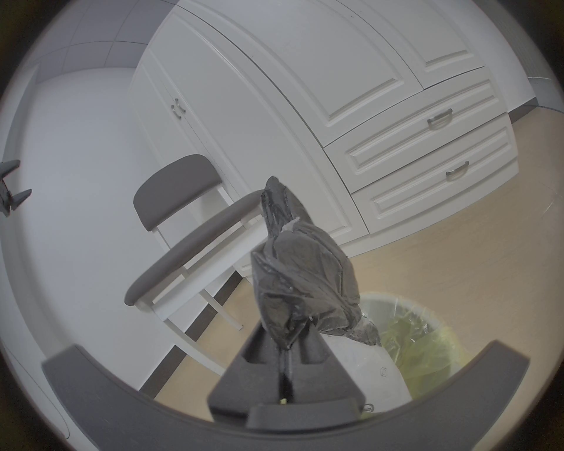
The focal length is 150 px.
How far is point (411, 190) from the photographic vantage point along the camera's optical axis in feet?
1.353

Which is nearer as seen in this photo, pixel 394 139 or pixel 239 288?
pixel 394 139

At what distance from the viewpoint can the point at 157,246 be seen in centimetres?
79.3

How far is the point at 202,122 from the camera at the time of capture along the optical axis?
54.9 cm

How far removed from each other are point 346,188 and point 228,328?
86.5cm

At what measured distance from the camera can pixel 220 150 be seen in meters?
0.589

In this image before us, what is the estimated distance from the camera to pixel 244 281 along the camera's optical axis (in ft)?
3.639

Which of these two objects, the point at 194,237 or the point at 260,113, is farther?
the point at 260,113

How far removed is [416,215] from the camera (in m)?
0.444

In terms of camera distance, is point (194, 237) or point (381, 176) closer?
point (194, 237)

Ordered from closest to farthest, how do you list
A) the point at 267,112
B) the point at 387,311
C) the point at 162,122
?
the point at 387,311
the point at 267,112
the point at 162,122

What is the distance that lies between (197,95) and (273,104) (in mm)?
388

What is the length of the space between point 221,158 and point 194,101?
314mm

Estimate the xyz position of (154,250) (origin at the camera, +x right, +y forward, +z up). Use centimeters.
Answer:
(-79.0, 77.2, -15.1)

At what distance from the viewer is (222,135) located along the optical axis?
55.2cm

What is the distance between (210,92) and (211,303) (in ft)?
2.968

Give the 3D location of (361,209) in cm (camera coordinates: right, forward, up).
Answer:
(28.9, 51.1, 6.0)

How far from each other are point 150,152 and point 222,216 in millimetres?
1286

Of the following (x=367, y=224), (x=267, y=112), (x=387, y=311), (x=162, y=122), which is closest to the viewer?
(x=387, y=311)

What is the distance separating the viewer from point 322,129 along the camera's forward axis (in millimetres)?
433

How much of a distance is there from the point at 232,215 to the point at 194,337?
937 mm

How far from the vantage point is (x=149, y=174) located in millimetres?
881

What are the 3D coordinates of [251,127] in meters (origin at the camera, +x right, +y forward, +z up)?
(-0.111, 0.503, 0.368)
